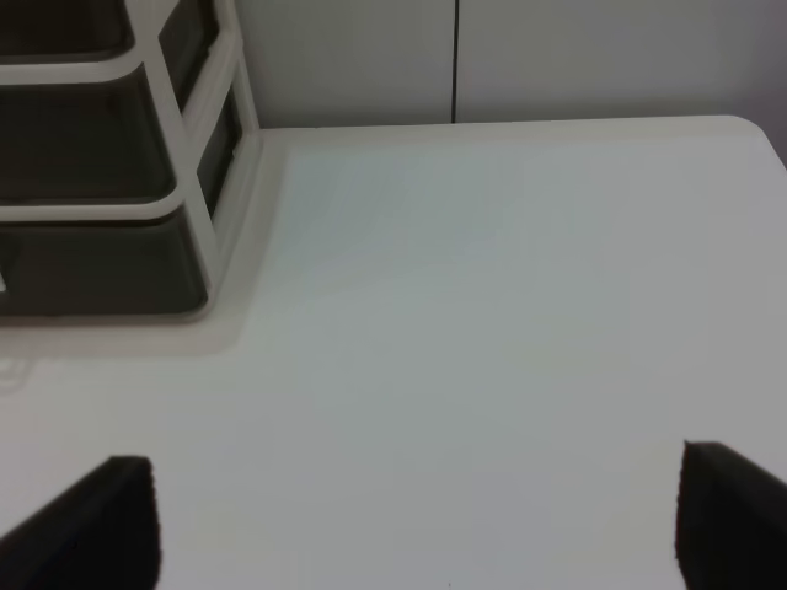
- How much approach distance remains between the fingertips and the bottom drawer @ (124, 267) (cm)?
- 36.0cm
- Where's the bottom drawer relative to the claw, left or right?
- left
